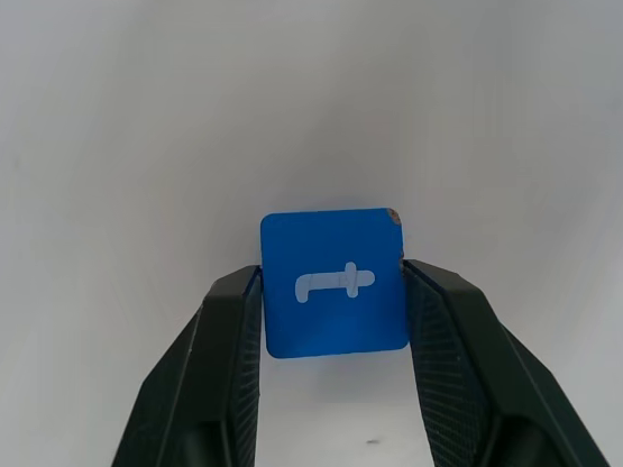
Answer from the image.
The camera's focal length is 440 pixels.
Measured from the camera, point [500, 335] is 0.066 metres away.
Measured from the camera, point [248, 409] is 0.070 metres away.
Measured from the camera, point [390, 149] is 0.113 metres away.
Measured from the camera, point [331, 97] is 0.112 metres away.
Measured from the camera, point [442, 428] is 0.072 metres away.
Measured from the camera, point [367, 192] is 0.113 metres away.
